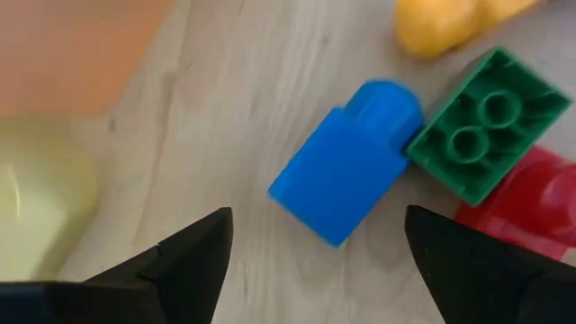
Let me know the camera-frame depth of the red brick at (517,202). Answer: Estimated at 0.098 meters.
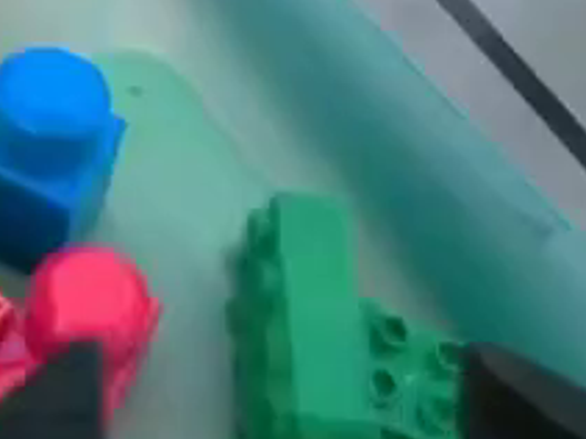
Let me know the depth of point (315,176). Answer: Estimated at 0.271 meters.
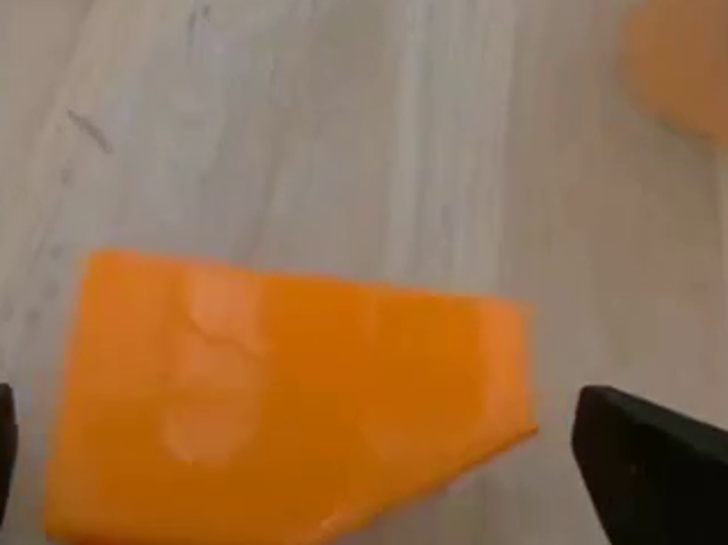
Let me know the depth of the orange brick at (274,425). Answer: Estimated at 0.088 meters.
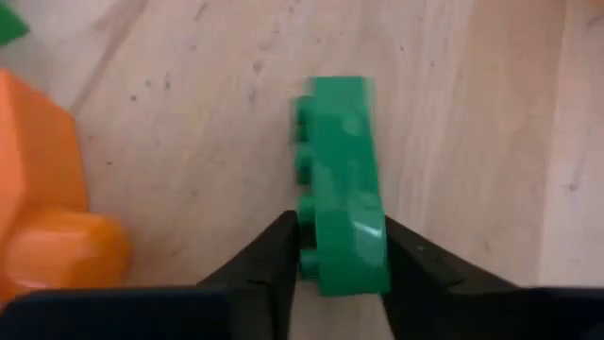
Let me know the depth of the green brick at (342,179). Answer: Estimated at 0.082 meters.
